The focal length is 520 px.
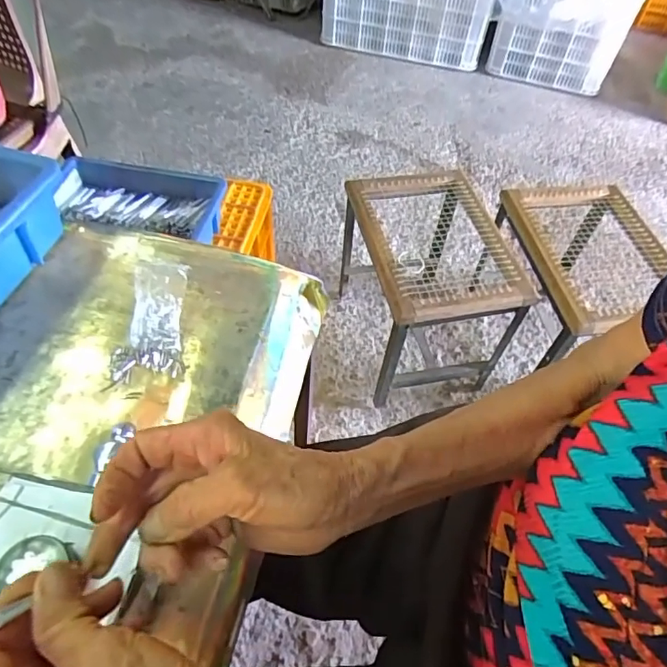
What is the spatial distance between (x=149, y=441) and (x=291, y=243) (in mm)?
1193

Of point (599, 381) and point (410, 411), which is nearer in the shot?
point (599, 381)

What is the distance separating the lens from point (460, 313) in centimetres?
83.7

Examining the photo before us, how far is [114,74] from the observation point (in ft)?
7.125

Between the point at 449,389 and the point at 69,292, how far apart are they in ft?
2.707

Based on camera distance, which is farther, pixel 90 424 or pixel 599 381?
pixel 90 424

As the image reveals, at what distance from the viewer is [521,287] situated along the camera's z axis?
33.89 inches

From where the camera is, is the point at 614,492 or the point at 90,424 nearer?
the point at 614,492

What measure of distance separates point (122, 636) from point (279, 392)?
0.931 feet

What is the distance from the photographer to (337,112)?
1901mm

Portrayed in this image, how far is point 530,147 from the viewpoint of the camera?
179.2cm

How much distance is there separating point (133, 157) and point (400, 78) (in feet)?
3.729

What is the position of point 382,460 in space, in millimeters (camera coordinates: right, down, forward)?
(25, 65, 265)

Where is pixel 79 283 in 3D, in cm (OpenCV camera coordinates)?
(-24.5, -4.9, 49.9)

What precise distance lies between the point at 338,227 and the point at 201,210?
0.594 m

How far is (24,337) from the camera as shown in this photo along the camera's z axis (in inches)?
17.96

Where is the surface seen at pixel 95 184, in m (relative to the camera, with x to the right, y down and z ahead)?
(-0.464, -0.291, 1.008)

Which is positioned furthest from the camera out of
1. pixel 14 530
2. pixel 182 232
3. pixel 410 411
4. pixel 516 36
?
pixel 516 36

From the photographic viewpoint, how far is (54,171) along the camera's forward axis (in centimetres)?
48.5

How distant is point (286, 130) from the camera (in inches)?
72.92

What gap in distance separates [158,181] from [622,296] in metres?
1.195

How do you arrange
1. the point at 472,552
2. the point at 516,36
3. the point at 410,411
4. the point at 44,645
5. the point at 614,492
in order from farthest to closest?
the point at 516,36, the point at 410,411, the point at 472,552, the point at 614,492, the point at 44,645

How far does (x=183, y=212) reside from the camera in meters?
0.926
